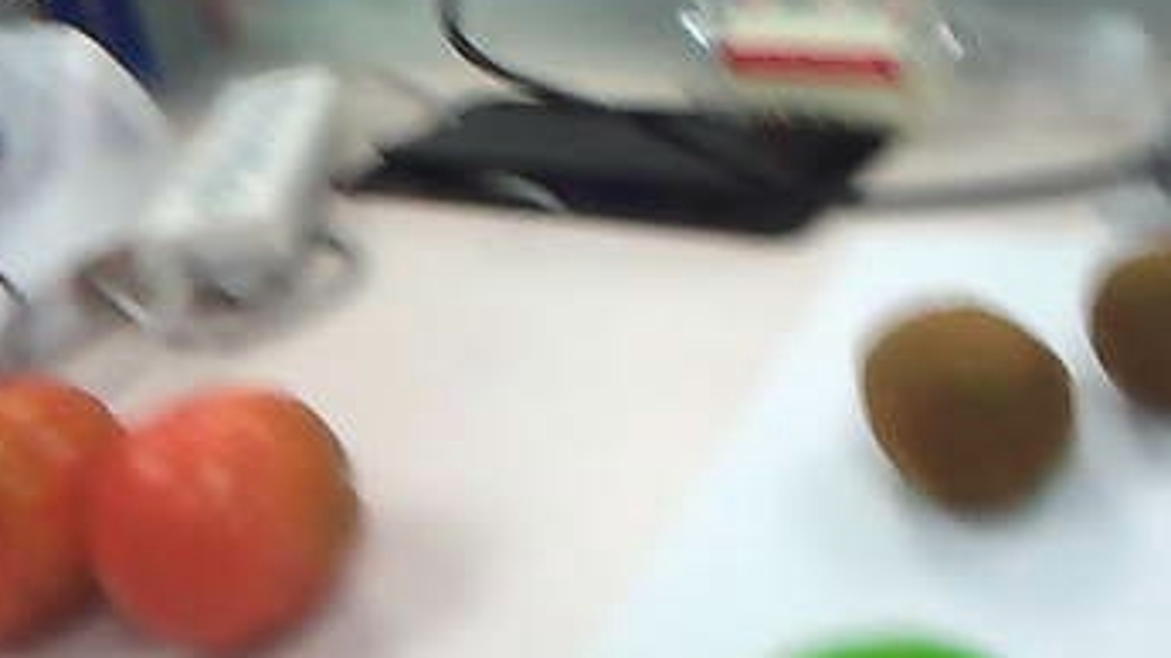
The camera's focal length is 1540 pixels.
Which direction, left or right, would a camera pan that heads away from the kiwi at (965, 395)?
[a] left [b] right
a
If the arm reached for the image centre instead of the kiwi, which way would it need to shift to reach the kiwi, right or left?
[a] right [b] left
a
